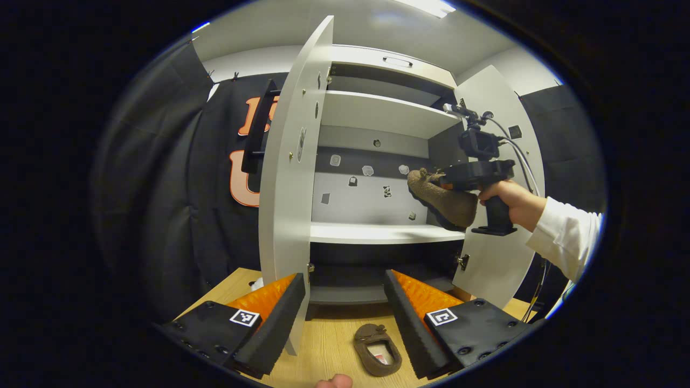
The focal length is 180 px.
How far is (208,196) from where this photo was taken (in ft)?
2.555

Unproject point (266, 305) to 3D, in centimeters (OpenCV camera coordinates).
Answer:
(-5.0, 8.0, 8.2)

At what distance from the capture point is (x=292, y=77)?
0.474 ft

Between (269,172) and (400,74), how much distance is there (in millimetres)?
688

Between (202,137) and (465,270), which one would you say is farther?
(202,137)

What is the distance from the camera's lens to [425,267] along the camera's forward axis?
61.7 centimetres

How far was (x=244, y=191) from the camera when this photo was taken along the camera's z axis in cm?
85.1

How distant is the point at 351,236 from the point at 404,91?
2.374 feet

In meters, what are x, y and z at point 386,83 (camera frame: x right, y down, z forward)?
(0.182, -0.548, 0.569)

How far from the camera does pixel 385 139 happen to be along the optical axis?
75.6 centimetres

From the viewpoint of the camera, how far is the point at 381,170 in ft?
2.490

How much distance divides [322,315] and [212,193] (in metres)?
0.913

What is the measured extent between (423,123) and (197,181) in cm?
118.1

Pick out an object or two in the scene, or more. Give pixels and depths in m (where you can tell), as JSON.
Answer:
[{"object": "brown fuzzy shoe", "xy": [378, 351]}, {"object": "shoe cabinet", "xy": [377, 113], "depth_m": 0.559}, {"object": "wooden table", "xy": [323, 334]}]

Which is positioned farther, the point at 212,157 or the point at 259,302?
the point at 212,157

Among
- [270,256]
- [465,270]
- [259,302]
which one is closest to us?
[259,302]

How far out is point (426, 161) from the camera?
2.521 ft

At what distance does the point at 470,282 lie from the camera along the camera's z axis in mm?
350
